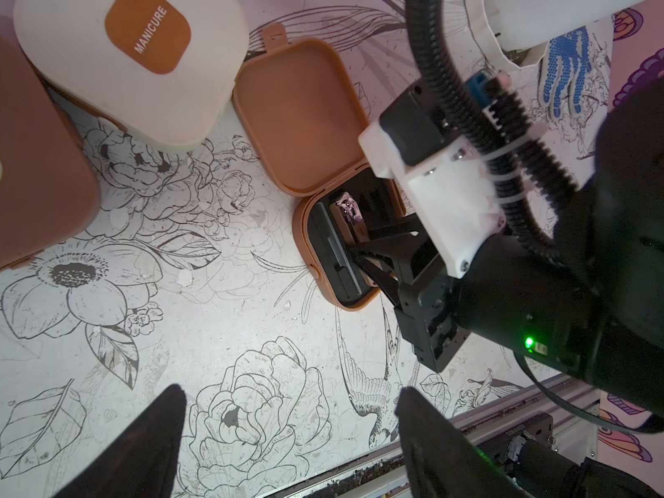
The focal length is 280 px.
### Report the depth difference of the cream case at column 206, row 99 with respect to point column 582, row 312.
By about 3.7 cm.

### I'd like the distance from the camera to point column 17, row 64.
Roughly 11.8 cm from the viewpoint.

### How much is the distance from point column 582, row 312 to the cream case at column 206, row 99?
Somewhere around 22.6 cm.

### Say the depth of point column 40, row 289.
The depth is 14.8 cm.

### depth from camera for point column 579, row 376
Approximately 14.0 cm.

